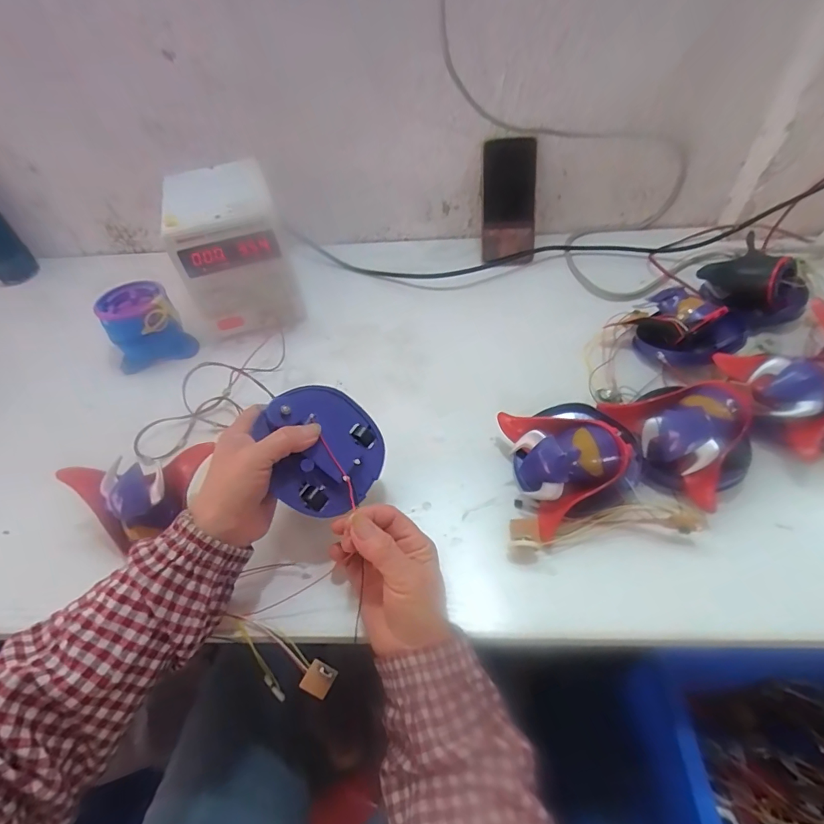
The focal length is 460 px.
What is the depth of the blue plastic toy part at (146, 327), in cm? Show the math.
Endpoints: (126, 283), (163, 360)
Real size ≈ 10.9 cm
Apparent size = √((163 - 126)² + (360 - 283)²) = 85 px
Depth = focal length · real size / apparent size = 460 · 10.9 / 85 = 59.0 cm
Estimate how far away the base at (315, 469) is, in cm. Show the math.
Endpoints: (252, 436), (382, 436)
Real size ≈ 11.1 cm
Apparent size = 382 - 252 = 130 px
Depth = focal length · real size / apparent size = 460 · 11.1 / 130 = 39.3 cm
